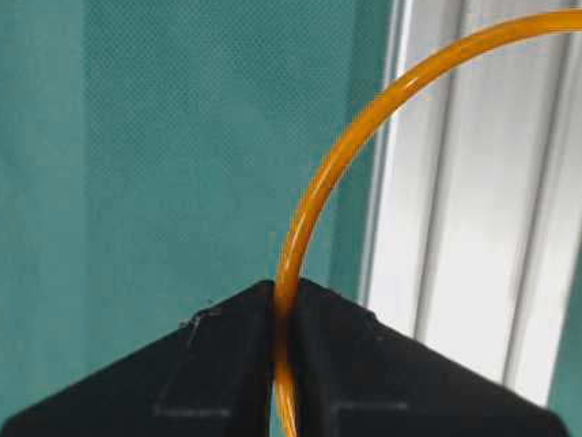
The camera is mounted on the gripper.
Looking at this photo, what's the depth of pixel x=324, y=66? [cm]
~27 centimeters

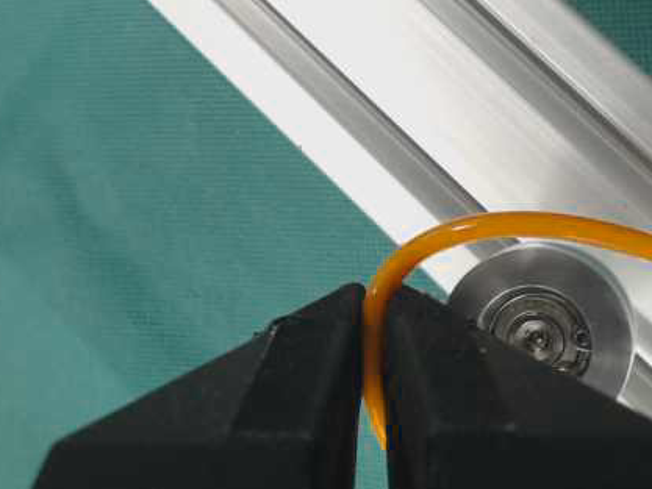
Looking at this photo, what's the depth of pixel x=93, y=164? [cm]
~27 centimeters

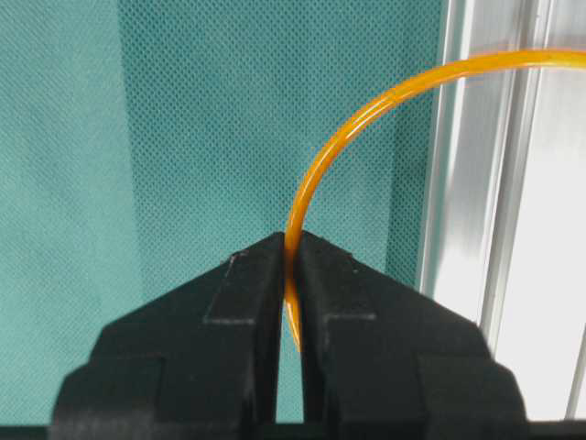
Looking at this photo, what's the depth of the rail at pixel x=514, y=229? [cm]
~16 centimeters

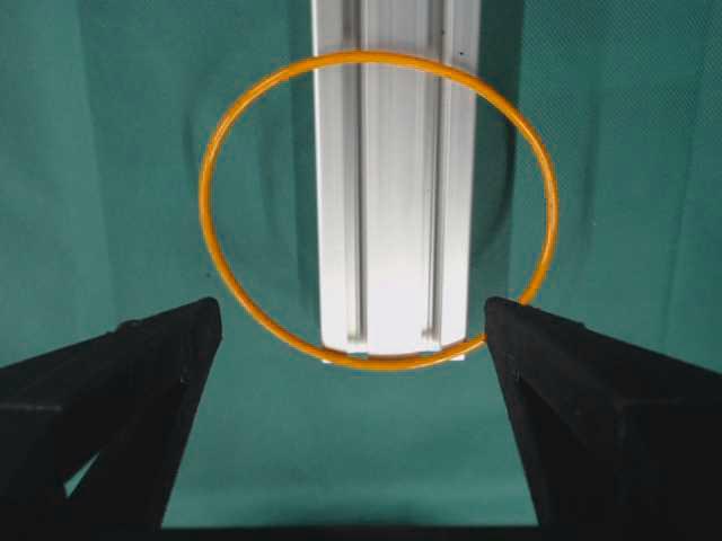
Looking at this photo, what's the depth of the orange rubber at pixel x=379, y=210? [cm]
~28 centimeters

